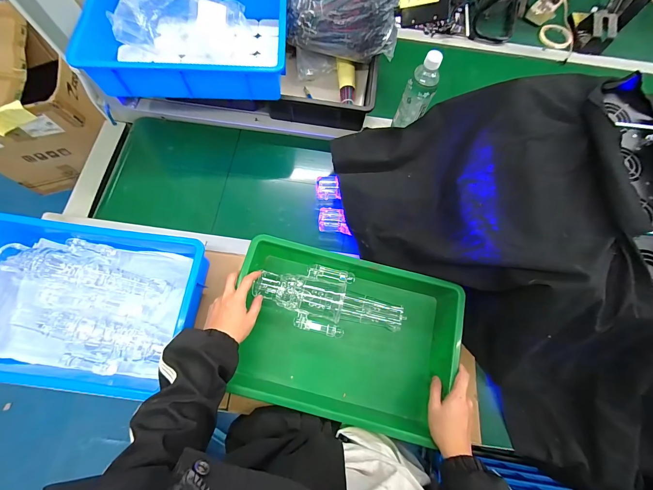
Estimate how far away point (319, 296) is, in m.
0.542
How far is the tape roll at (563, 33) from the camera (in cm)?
88.3
